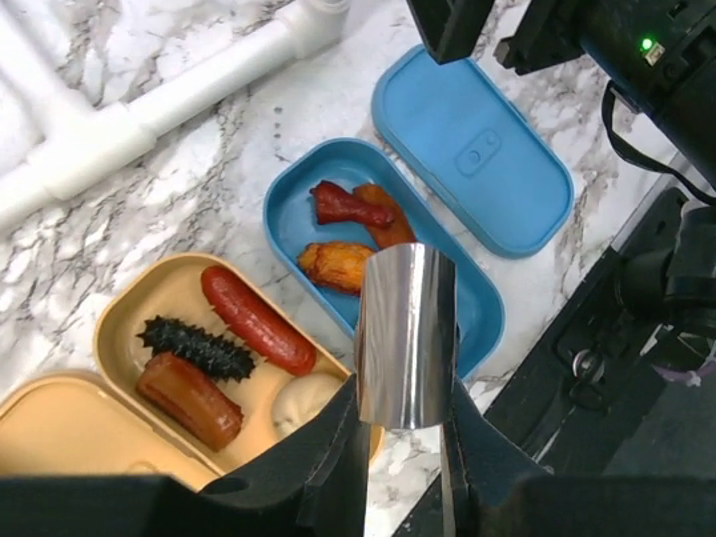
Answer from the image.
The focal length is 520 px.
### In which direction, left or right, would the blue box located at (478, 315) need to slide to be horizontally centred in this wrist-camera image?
Left

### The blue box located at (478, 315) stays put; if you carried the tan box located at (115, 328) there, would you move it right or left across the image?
Right

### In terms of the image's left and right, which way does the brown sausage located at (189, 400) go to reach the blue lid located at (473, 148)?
Right

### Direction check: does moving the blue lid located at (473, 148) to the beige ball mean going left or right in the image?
Left

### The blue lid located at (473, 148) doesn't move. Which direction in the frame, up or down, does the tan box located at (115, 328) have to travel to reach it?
Up

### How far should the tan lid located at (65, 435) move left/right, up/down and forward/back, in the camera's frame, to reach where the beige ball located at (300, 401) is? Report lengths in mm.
147 mm right, 19 mm up, 18 mm forward

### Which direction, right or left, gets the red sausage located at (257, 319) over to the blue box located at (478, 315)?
Right

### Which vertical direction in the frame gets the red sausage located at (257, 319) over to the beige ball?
Down

